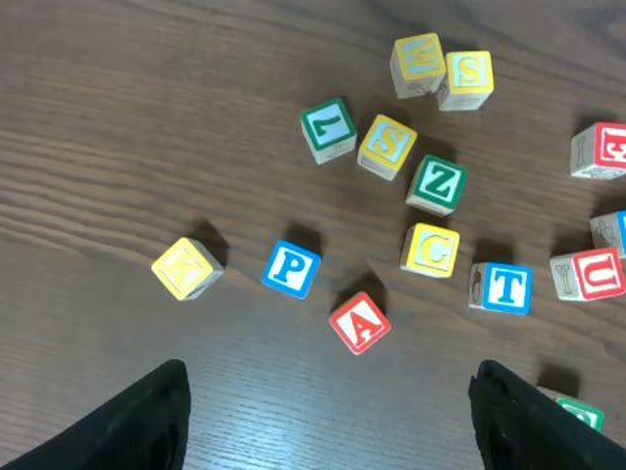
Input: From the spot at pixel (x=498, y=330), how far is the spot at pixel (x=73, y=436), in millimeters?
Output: Approximately 286 millimeters.
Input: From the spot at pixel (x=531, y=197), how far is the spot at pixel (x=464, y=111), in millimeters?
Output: Approximately 80 millimeters.
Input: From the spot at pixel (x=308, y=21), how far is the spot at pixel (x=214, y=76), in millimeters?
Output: Approximately 84 millimeters.
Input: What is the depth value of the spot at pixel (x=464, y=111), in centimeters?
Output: Approximately 31.2 centimeters.
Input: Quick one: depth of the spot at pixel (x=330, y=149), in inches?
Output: Approximately 11.4 inches.
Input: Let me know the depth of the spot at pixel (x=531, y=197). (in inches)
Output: Approximately 11.9 inches.
